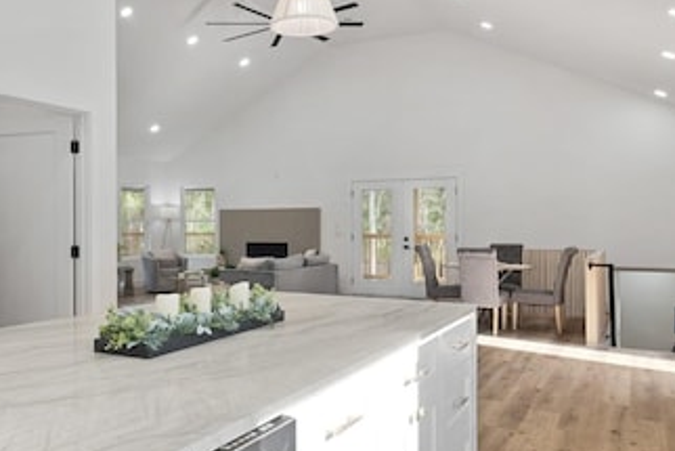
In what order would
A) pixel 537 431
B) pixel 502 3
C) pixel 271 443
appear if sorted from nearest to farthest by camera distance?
pixel 271 443
pixel 537 431
pixel 502 3

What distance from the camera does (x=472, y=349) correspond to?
2.97 m

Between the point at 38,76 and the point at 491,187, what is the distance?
7755mm

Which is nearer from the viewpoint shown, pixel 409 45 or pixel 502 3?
pixel 502 3

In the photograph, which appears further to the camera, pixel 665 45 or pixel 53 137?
pixel 665 45

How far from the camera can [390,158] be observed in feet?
36.9

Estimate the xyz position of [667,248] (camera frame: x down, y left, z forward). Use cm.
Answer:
(32, -421, 962)

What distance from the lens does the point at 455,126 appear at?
1080 cm

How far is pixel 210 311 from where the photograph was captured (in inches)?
79.8

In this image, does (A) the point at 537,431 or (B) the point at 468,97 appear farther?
(B) the point at 468,97

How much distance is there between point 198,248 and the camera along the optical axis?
1282 cm

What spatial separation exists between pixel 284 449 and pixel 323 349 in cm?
59

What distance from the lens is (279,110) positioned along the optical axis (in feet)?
39.7

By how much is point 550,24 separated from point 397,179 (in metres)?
4.13

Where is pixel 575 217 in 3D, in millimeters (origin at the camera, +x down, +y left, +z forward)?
(-96, -3209, 10050)

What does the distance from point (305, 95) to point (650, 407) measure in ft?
27.4

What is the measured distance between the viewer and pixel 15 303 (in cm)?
440

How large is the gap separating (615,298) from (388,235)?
3.68 metres

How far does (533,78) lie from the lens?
34.0 ft

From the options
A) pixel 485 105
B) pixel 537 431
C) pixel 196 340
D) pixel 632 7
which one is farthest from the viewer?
pixel 485 105

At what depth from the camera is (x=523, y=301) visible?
27.3ft

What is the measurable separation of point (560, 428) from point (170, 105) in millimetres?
8286

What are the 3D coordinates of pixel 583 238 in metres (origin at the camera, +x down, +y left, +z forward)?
(0.19, -3.30, 9.99)
